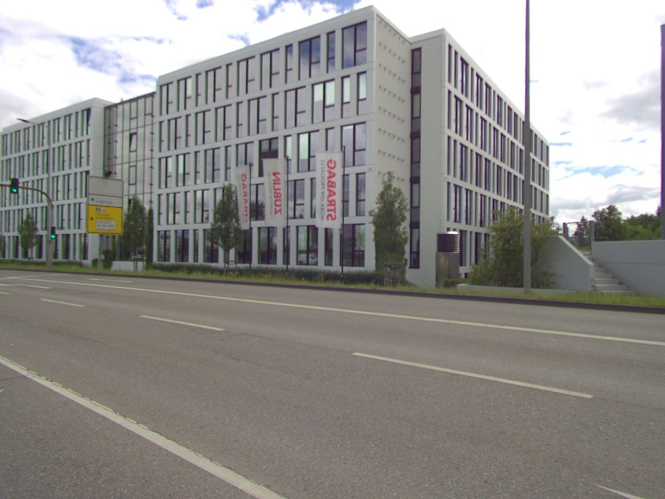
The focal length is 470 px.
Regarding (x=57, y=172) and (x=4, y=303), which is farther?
(x=57, y=172)

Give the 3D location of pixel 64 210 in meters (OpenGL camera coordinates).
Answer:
(-32.10, 4.54, -56.47)

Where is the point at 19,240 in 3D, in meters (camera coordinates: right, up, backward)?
(-41.95, 1.14, -63.24)

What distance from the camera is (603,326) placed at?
805cm

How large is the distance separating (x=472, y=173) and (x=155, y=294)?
3262 cm

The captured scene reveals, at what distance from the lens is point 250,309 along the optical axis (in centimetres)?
1127

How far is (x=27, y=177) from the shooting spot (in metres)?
62.7

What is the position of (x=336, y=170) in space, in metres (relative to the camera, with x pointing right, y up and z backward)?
(0.24, 4.12, -25.32)

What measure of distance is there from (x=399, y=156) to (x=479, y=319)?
28.4 metres

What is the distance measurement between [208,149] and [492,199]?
27583 millimetres

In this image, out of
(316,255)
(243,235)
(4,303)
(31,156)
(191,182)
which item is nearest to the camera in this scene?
(4,303)

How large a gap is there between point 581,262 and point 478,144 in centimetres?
2835

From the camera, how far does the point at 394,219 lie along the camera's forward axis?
2329cm

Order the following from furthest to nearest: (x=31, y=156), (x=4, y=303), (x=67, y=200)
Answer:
1. (x=31, y=156)
2. (x=67, y=200)
3. (x=4, y=303)

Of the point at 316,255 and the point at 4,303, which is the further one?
the point at 316,255

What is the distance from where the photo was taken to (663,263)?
51.2ft

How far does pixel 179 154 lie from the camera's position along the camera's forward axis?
4462 centimetres

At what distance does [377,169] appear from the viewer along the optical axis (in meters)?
33.3

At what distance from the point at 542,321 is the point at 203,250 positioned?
37376 millimetres

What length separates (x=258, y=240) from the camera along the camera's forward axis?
1526 inches

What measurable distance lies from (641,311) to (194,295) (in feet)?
39.4

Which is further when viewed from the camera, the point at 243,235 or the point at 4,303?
the point at 243,235

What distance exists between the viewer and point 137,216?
39.3 meters
